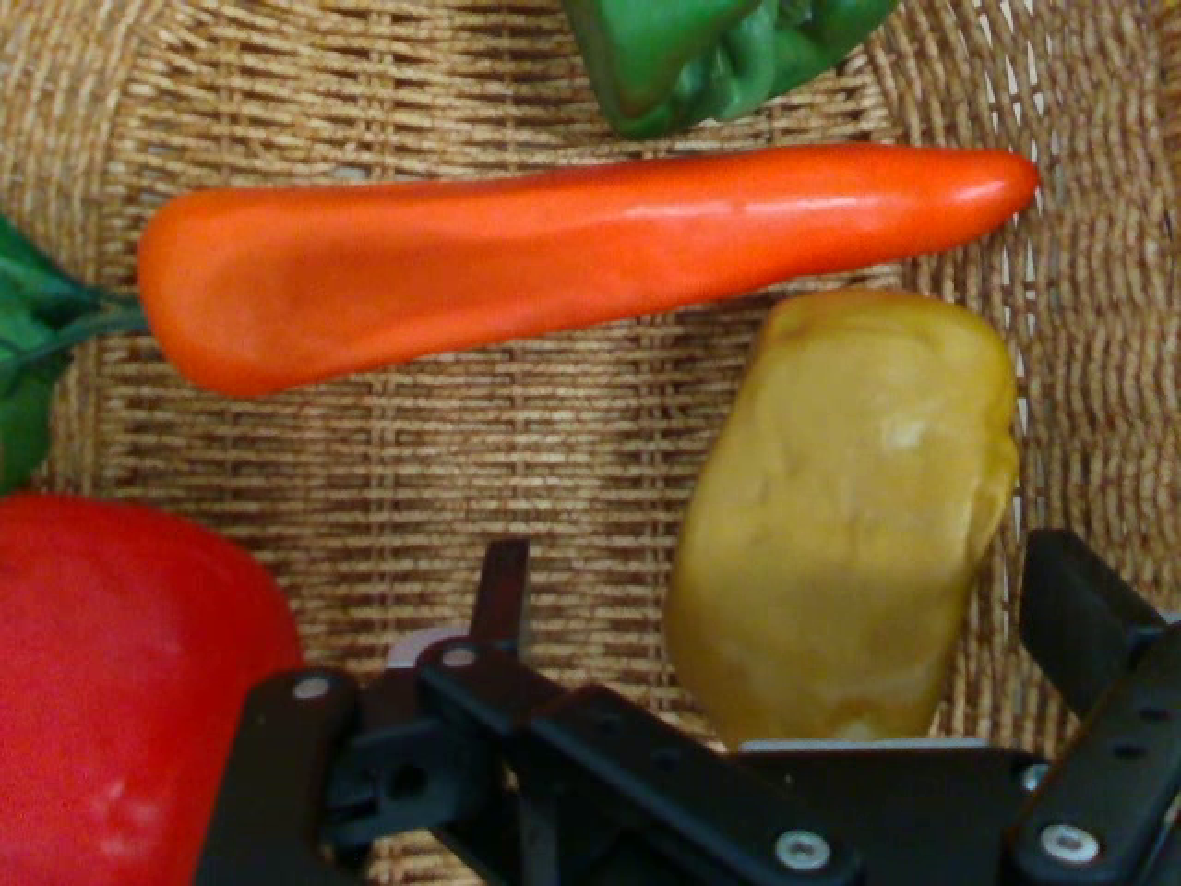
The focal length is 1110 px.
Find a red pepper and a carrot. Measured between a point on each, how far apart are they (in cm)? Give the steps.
Red pepper: at (109, 682), depth ≈ 17.9 cm
Carrot: at (554, 248), depth ≈ 21.6 cm
Difference across the image ≈ 10.3 cm
Depth difference = 21.6 − 17.9 = 3.7 cm
Total distance = √(difference across the image² + depth difference²) = √(10.3² + 3.7²) = 10.9 cm
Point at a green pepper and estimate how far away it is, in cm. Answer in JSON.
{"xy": [711, 58], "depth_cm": 21.0}
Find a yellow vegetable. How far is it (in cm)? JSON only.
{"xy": [849, 510], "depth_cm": 19.2}
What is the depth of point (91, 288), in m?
0.220
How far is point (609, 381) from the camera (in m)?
0.245
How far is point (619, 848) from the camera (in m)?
0.109
